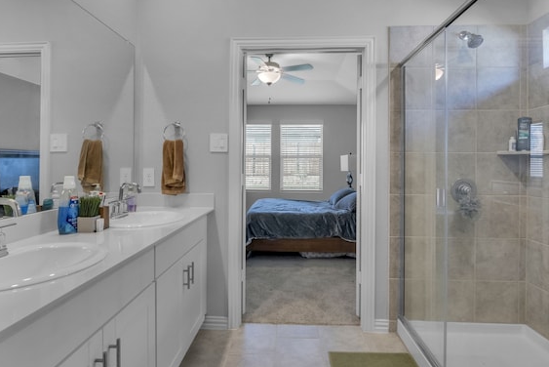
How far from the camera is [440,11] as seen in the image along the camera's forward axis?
7.35 feet

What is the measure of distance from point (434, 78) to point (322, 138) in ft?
15.6

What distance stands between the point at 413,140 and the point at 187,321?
1.74m

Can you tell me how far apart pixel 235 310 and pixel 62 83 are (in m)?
1.73

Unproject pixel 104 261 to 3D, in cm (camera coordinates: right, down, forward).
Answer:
(-54, 25, 110)

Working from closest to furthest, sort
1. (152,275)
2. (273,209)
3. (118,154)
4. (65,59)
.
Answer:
(152,275) < (65,59) < (118,154) < (273,209)

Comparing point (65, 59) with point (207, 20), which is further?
point (207, 20)

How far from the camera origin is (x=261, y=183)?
22.2 feet

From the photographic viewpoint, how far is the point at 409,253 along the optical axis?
7.27 feet

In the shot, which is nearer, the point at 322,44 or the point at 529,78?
the point at 529,78

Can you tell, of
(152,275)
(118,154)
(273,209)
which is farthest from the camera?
(273,209)

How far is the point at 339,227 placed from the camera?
4108 millimetres

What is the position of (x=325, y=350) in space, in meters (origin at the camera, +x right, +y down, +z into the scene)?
(0.32, 1.04, 2.11)

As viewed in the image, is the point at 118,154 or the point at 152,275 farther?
the point at 118,154

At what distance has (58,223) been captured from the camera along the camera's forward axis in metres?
1.58

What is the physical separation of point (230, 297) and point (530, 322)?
5.63 feet

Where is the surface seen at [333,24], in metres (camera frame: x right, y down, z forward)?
(0.41, -1.09, 2.30)

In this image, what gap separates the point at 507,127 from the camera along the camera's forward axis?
1.52 metres

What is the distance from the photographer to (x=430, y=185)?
6.47ft

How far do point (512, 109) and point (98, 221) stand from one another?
197 centimetres

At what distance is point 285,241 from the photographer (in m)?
4.18

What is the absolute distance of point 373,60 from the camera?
7.49 ft

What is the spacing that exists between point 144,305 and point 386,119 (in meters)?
1.84
